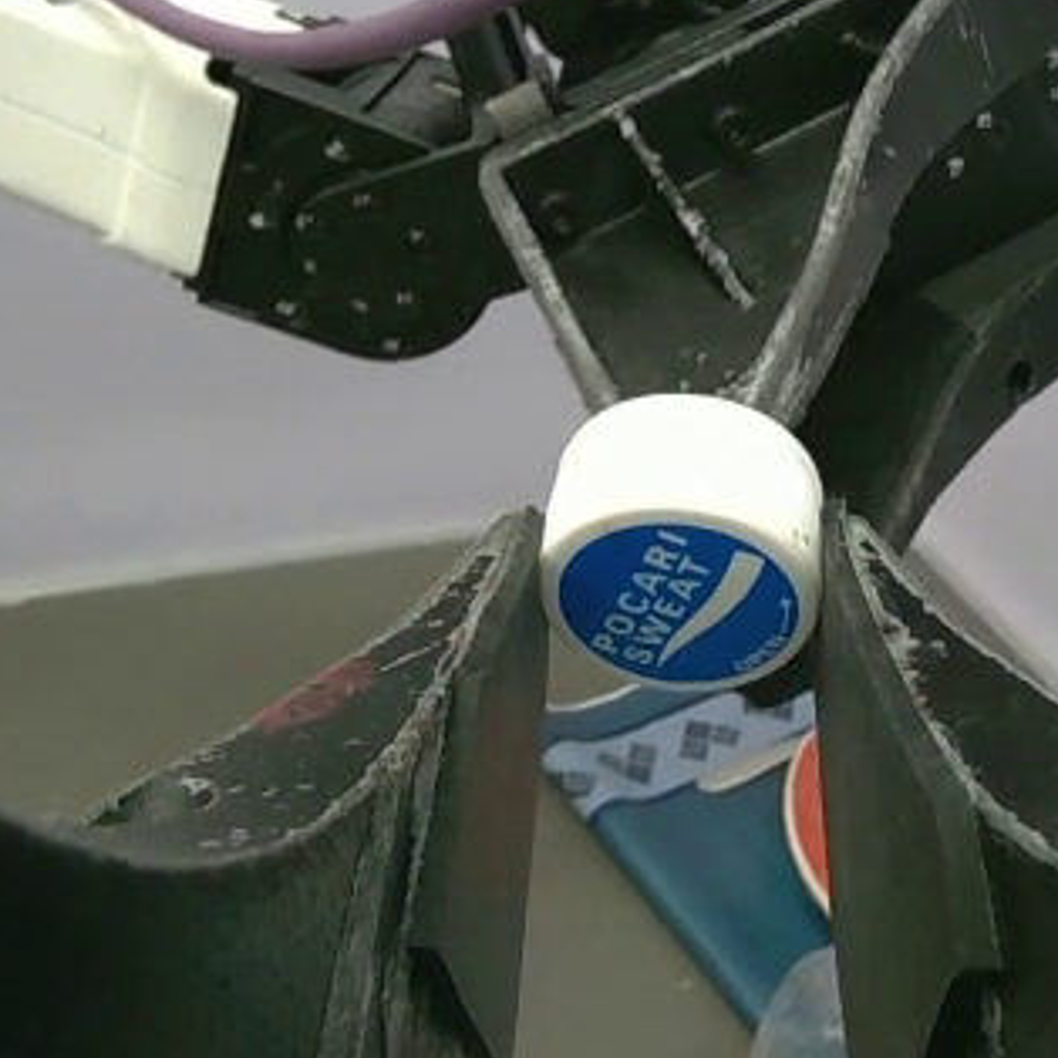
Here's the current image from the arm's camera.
To fit around the white cap at <678, 527>, the fingers should spread 2.7 centimeters.
The blue label at <672, 601> measures 2.1 centimeters across.
By my estimate, the white cap at <678, 527> is 12.8 centimeters from the camera.
